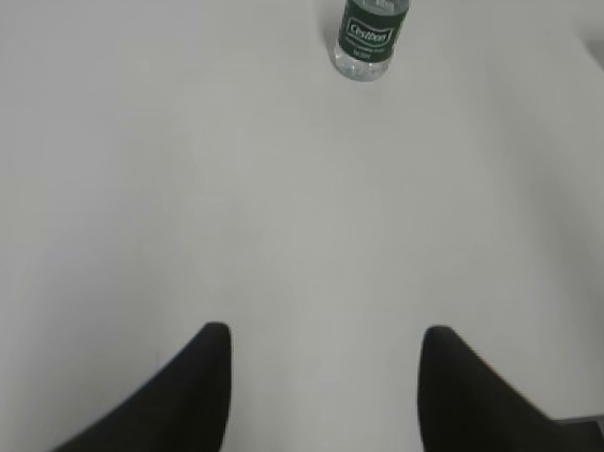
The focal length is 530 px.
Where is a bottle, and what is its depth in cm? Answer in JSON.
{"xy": [378, 2], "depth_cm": 46.7}
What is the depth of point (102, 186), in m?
0.411
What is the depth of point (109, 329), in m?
0.345
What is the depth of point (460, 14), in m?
0.635
